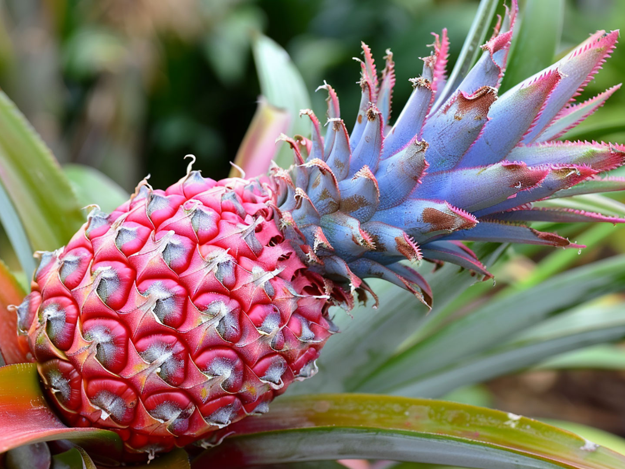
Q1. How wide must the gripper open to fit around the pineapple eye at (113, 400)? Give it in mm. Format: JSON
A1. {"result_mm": 25}

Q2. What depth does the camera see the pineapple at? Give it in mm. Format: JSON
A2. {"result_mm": 335}

